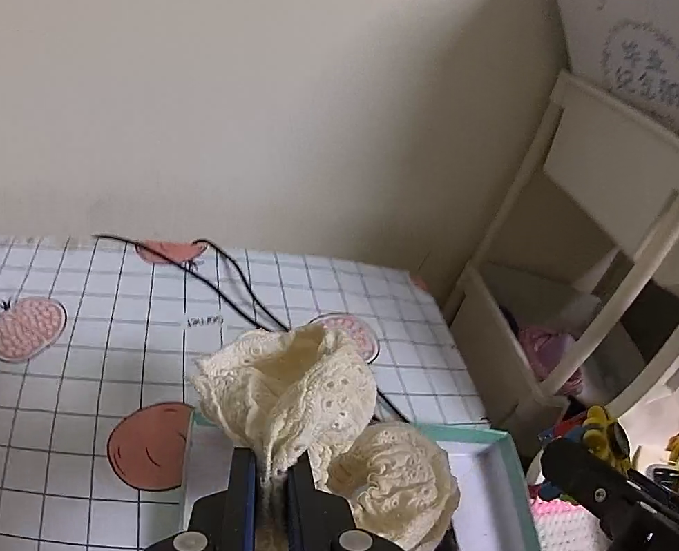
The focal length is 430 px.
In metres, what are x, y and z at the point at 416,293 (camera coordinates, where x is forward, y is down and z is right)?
(0.439, 0.017, 0.080)

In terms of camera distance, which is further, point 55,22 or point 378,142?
point 378,142

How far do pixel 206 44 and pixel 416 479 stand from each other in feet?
1.106

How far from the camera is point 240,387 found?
0.442ft

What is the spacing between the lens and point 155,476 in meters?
0.202

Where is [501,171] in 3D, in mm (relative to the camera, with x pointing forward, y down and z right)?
(450, -122, 186)

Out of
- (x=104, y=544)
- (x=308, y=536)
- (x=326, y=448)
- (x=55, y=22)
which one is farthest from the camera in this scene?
(x=55, y=22)

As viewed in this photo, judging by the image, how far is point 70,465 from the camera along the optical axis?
7.28 inches

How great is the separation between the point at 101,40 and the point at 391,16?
0.242 metres

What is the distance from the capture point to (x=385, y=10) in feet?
1.045

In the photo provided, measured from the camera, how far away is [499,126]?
415mm

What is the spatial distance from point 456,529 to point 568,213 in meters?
0.414

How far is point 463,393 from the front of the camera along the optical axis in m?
0.342

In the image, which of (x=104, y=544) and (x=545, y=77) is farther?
(x=545, y=77)

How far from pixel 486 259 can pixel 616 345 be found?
24.3 cm

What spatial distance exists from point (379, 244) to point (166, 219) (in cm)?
22.8

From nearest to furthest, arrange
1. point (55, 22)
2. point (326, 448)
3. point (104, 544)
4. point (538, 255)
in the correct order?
point (326, 448) → point (104, 544) → point (55, 22) → point (538, 255)

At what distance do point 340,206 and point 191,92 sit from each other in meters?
0.186

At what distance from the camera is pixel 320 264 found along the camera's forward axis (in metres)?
0.418

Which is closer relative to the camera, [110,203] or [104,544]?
[104,544]

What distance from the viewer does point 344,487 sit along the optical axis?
0.117 metres

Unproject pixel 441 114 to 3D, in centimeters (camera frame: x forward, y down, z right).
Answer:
(39.3, -16.0, 10.5)

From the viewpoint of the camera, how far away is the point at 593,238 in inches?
20.80
